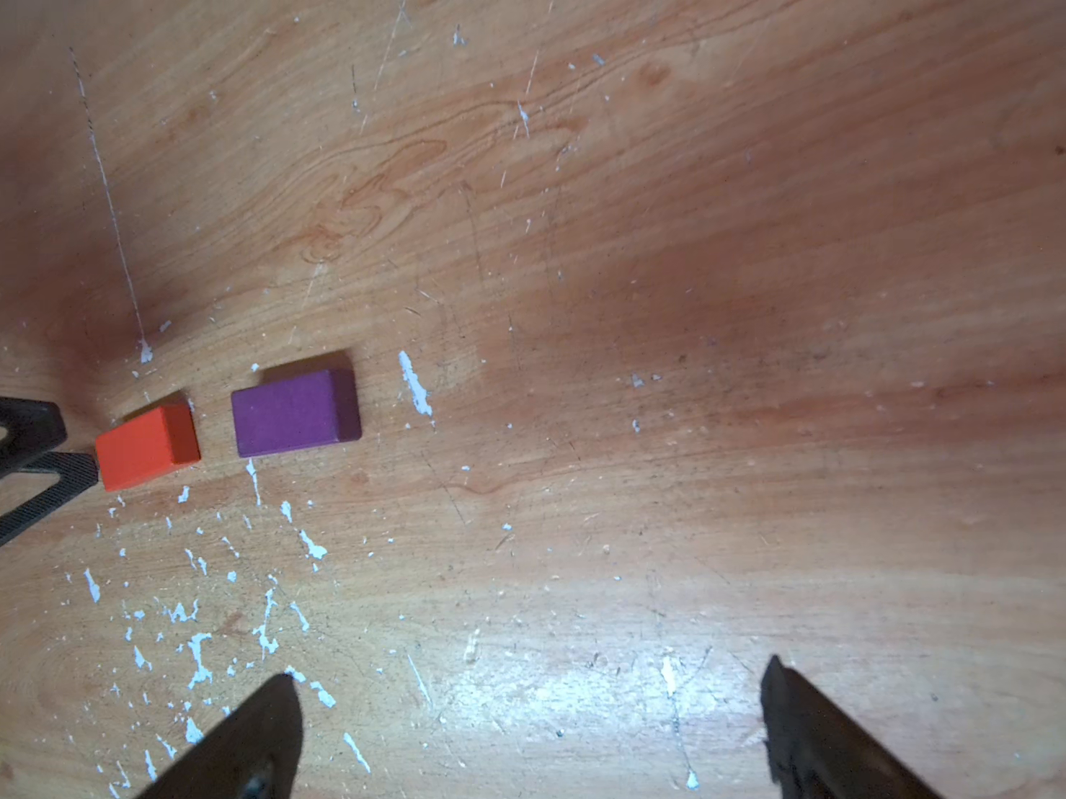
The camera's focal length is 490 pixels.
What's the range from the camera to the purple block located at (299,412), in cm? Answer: Approx. 20.6 cm
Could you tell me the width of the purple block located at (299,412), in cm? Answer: Approx. 2.8 cm
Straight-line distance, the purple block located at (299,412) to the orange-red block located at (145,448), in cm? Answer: Approx. 10.9 cm
